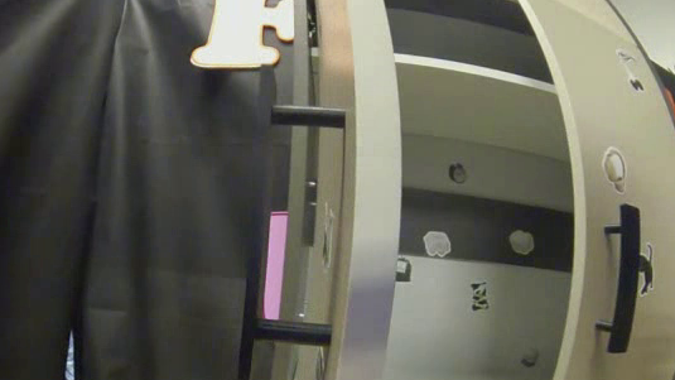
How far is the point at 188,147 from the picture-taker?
713 mm

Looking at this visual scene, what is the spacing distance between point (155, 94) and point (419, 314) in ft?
2.17

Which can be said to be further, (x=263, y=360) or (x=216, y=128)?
(x=216, y=128)

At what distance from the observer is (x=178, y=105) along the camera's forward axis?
0.73 meters

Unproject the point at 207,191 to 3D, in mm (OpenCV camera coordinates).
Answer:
(-229, -2, 697)

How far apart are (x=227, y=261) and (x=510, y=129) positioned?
538 mm

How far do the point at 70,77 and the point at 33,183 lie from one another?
236 millimetres

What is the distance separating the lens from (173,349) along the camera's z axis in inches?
24.84

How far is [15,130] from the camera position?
430 millimetres

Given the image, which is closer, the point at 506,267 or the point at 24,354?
the point at 24,354

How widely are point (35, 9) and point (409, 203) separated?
70.2cm

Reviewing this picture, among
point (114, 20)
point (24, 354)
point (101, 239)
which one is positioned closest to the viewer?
point (24, 354)

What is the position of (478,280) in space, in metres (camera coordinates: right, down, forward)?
(0.240, 0.150, 0.630)

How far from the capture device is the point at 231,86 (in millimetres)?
737

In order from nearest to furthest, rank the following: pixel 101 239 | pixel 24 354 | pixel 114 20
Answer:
1. pixel 24 354
2. pixel 101 239
3. pixel 114 20

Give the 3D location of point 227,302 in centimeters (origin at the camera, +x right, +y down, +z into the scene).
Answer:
(-18.9, 22.1, 65.7)

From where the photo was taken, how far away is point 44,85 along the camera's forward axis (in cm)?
49.6

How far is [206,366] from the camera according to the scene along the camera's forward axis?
629 millimetres

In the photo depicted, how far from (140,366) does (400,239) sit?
53.2 cm

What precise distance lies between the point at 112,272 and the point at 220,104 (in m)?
0.41

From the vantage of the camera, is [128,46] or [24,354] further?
[128,46]

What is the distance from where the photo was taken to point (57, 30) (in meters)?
0.53

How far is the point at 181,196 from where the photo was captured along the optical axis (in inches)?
27.14
